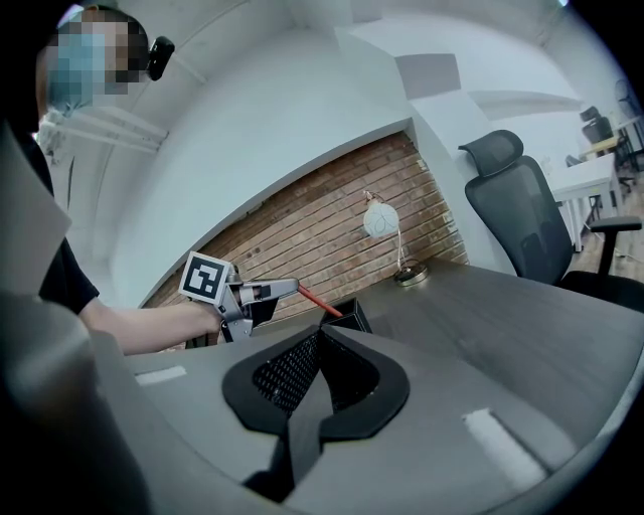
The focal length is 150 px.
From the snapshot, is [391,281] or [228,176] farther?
[228,176]

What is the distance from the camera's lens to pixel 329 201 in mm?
764

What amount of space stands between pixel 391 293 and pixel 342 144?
0.68 m

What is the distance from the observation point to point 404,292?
50.7cm

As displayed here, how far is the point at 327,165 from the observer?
74.7 cm

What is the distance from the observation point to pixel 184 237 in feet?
2.72

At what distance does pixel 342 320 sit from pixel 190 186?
48.04 inches

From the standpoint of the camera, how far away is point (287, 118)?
631 millimetres

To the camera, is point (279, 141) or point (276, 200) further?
point (276, 200)

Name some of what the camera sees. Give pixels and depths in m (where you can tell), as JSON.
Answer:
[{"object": "pen", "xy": [319, 302]}, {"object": "holder", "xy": [355, 314], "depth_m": 0.304}]

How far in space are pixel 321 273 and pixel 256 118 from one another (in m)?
0.98

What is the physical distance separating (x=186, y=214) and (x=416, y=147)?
146.8cm

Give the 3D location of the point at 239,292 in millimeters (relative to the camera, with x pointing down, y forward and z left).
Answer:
(59, 211, 126)

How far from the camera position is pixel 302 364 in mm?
82

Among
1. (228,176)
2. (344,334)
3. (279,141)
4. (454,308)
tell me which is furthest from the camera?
(228,176)

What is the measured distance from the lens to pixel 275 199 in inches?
32.32

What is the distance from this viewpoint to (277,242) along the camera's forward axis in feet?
2.75

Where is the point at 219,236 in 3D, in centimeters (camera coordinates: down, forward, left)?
(-11.5, 91.9, 70.3)
